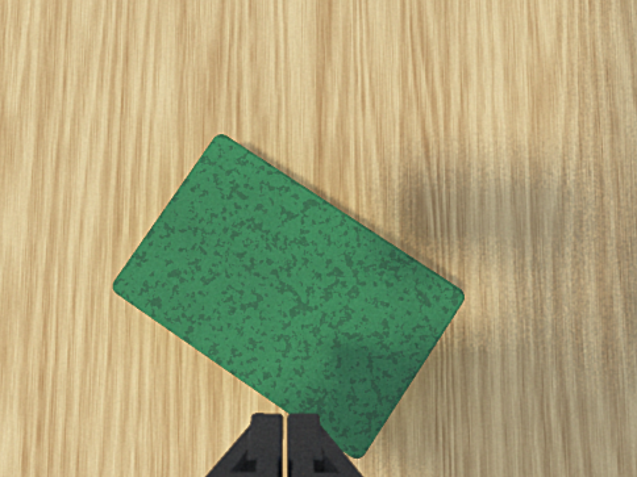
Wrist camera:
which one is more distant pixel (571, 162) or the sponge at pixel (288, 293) Pixel (571, 162)
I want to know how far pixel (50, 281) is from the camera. 21.6 centimeters
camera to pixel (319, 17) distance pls 22.7 centimeters
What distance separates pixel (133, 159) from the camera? 22.1 centimeters
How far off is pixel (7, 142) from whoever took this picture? 22.1 centimeters
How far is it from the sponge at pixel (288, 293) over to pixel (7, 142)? 12.8 centimeters
